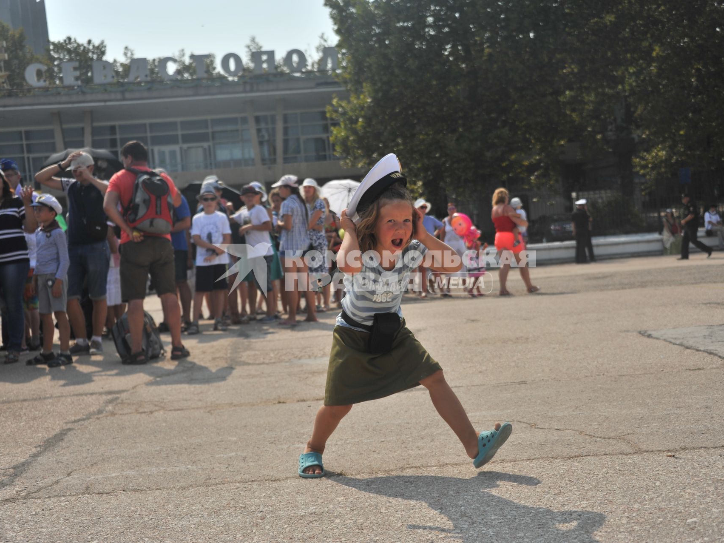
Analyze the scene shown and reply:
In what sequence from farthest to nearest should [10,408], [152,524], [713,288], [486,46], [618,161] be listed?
[618,161] → [486,46] → [713,288] → [10,408] → [152,524]

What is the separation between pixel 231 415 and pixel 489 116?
2674cm

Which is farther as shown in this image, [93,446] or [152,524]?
[93,446]

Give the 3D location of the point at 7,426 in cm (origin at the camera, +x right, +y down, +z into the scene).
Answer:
(-243, 106, 534)

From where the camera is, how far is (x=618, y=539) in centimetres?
272

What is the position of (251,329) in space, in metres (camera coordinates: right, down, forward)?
(-1.49, 0.78, 10.44)

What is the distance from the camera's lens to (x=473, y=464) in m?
3.70

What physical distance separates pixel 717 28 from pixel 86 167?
91.0ft

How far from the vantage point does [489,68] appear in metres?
29.0

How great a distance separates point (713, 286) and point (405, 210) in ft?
31.0

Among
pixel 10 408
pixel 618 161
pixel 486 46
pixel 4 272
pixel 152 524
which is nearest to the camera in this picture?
pixel 152 524

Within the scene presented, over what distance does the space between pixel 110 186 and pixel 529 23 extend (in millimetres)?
24296

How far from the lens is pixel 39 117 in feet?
149

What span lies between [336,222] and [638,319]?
219 inches

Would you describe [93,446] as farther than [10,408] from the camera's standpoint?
No

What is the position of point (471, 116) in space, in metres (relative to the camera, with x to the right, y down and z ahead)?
(4.30, -6.06, 30.29)

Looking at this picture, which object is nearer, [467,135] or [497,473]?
[497,473]

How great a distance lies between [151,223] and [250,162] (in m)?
40.8

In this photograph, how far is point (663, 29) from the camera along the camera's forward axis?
3004 centimetres

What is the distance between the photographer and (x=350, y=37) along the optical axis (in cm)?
3070

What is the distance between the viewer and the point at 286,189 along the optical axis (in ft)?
34.8

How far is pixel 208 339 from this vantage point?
962cm

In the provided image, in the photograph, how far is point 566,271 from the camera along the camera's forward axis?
19554mm
